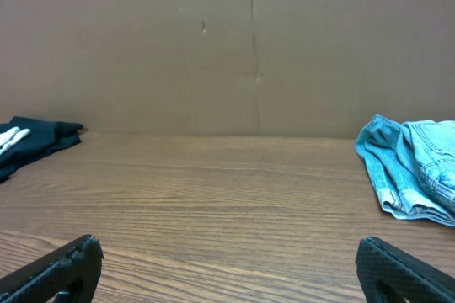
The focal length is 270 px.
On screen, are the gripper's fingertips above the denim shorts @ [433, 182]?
No.
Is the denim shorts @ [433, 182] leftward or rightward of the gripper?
Confirmed: right.
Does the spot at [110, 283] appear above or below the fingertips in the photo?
The spot at [110, 283] appears below the fingertips in the photo.
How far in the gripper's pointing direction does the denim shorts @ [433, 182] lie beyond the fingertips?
About 0.230 m, forward only.
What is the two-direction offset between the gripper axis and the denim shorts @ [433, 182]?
It's 0.262 m right and 0.110 m down in the gripper's frame.
